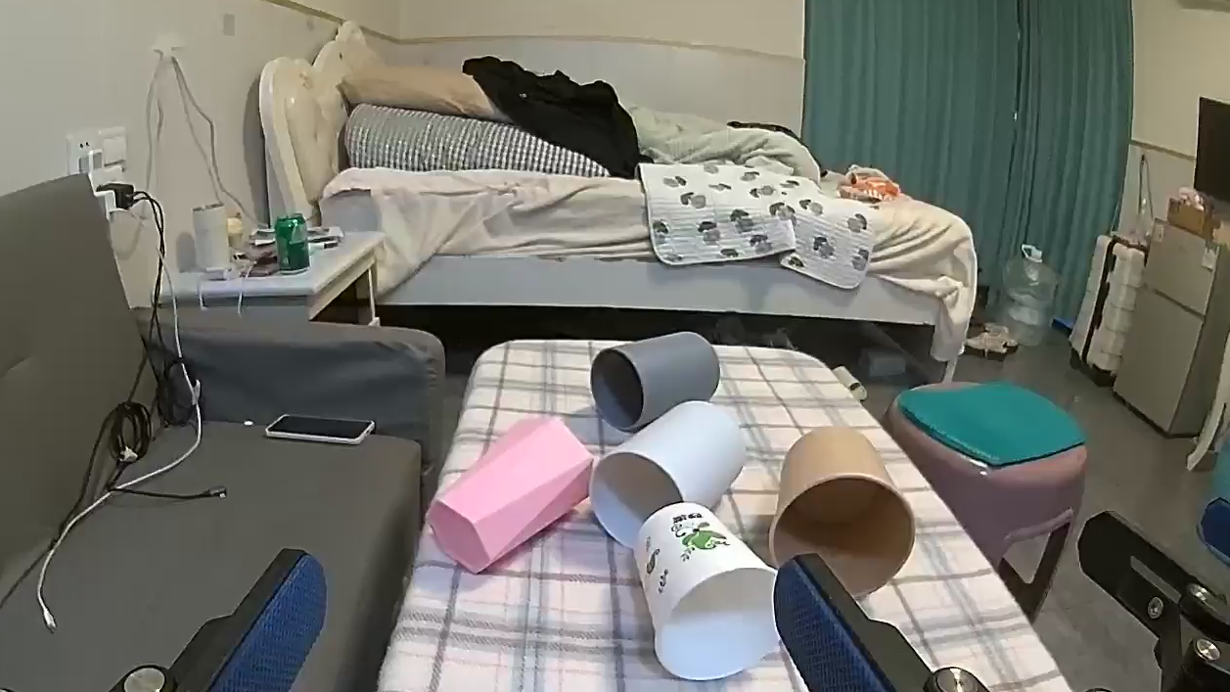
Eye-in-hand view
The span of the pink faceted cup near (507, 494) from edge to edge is 5.8 cm.
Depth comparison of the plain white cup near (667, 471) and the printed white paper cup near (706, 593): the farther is the plain white cup.
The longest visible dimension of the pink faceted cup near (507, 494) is 10.8 cm.
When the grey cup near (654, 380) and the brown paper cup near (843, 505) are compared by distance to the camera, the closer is the brown paper cup.
